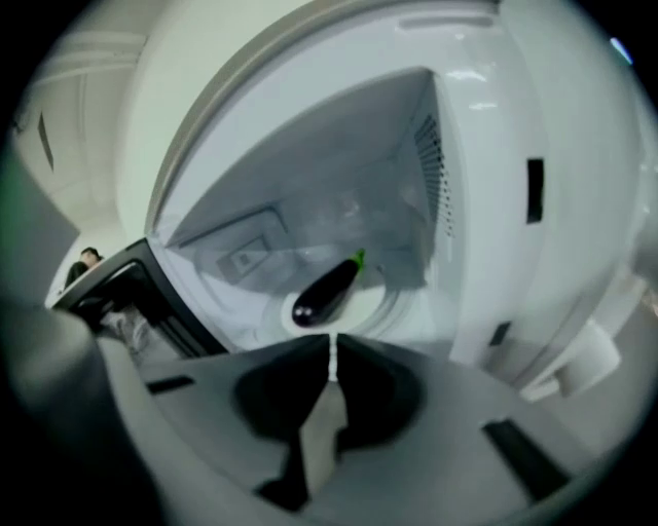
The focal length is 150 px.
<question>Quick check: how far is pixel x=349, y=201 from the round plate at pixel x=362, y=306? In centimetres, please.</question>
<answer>Around 19.9 cm, point to point.</answer>
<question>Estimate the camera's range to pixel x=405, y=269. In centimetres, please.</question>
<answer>22.1 cm or so.</answer>
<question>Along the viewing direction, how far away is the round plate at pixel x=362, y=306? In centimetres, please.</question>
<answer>I'd estimate 18.8 cm.</answer>
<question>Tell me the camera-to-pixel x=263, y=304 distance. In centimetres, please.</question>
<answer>About 26.7 cm from the camera.</answer>
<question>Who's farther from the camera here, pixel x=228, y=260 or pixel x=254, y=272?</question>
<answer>The farther one is pixel x=254, y=272.</answer>
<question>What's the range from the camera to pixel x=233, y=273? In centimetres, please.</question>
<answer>Depth: 24.6 cm.</answer>
